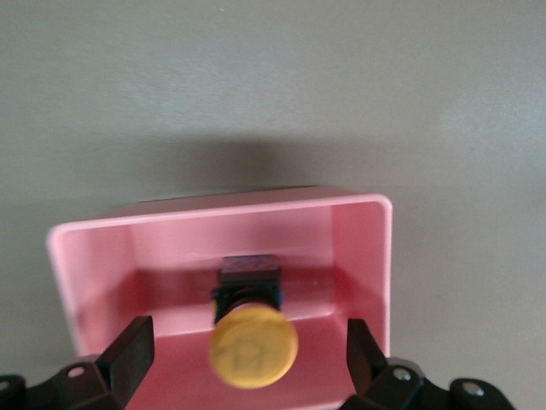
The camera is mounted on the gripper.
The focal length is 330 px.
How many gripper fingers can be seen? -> There are two gripper fingers in view.
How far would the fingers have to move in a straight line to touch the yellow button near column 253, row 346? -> The yellow button near column 253, row 346 is 28 millimeters away.
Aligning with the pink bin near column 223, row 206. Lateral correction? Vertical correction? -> It needs 14 millimeters to the left and 60 millimeters up.
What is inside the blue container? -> The container is pink, not blue.
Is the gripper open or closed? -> It is open.
